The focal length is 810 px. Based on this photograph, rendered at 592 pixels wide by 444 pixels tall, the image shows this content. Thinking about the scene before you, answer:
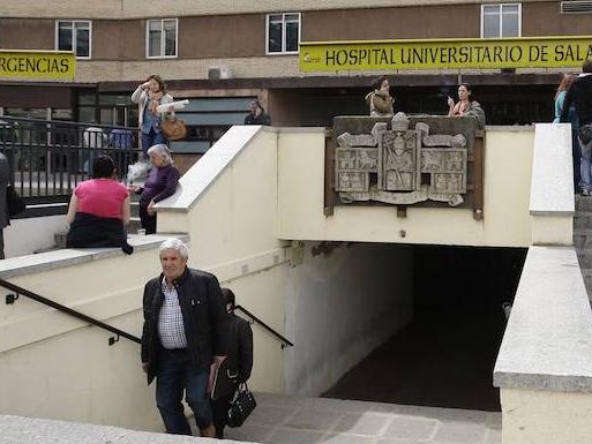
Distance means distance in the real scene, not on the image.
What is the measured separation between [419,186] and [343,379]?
5.31 meters

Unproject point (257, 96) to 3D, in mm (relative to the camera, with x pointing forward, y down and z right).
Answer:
(20693, -3203, -969)

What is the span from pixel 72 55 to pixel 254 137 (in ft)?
52.5

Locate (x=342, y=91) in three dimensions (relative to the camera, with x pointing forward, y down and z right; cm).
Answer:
(2151, -345, 122)

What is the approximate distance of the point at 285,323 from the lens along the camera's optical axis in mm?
12048

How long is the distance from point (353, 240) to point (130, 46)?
18787 mm

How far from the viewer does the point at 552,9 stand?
23.6 m

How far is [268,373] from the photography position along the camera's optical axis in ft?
37.2

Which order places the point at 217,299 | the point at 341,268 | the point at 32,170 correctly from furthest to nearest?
the point at 341,268 → the point at 32,170 → the point at 217,299

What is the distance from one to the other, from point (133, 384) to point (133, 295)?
33.1 inches

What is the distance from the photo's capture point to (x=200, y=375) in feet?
21.0

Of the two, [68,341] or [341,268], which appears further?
[341,268]

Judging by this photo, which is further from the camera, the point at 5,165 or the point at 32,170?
the point at 32,170

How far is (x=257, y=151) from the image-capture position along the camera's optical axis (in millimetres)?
10760

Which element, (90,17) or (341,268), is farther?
(90,17)

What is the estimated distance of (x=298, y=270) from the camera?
12.4 metres

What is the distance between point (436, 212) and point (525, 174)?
1.26m

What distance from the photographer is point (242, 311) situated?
1026 cm

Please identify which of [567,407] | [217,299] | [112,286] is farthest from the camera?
[112,286]

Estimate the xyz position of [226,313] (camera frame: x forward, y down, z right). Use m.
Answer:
(6.32, 0.71, -0.54)

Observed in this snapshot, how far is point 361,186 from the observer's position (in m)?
11.0

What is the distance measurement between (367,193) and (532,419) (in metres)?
7.33

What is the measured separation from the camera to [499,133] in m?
10.7
